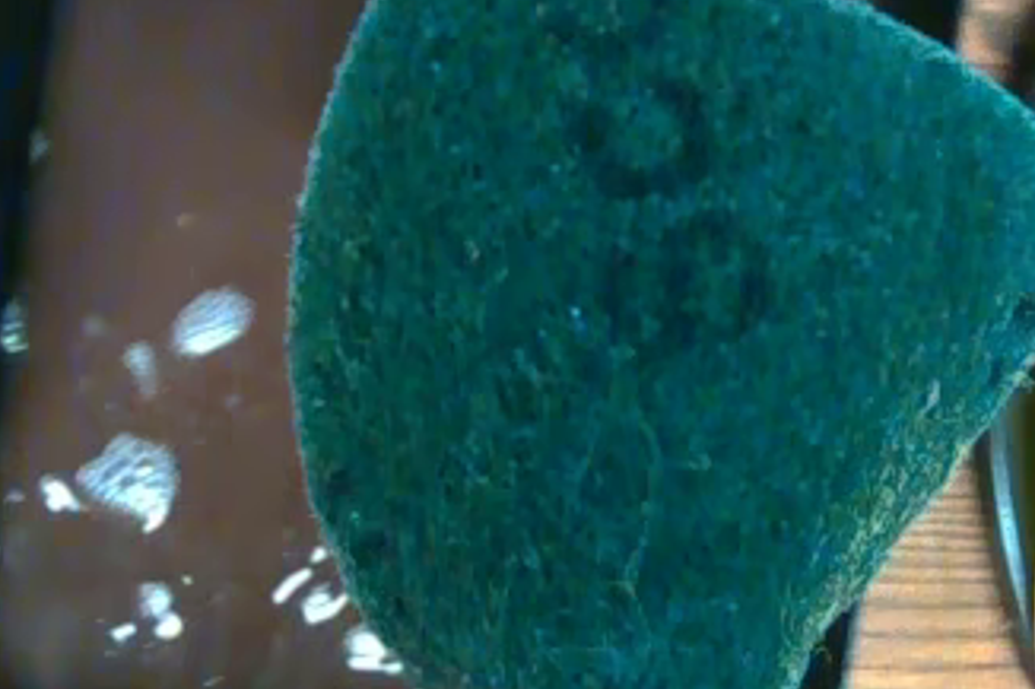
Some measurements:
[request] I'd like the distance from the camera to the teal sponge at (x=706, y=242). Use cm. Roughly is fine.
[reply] 7
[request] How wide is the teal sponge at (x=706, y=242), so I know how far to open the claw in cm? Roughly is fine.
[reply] 5
